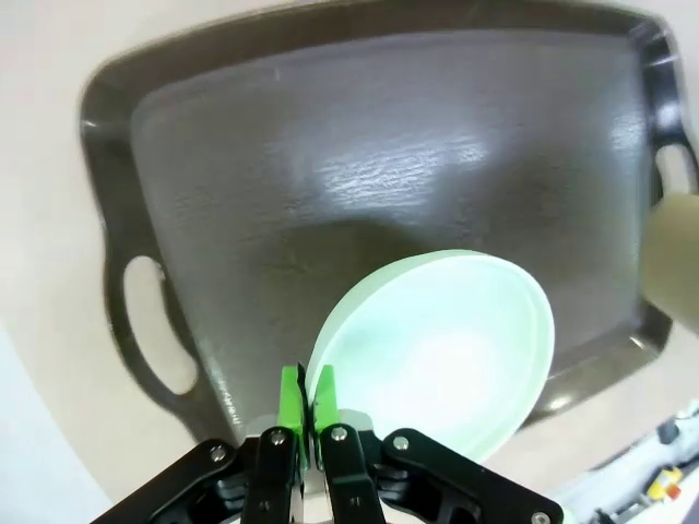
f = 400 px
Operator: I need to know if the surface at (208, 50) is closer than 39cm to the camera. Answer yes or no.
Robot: Yes.
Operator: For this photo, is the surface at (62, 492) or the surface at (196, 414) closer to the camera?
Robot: The surface at (196, 414).
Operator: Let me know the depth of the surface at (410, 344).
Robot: 16.7cm.
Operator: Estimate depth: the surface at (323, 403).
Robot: 12.1cm.
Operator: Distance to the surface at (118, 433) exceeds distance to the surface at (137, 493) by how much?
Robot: 16.2cm.
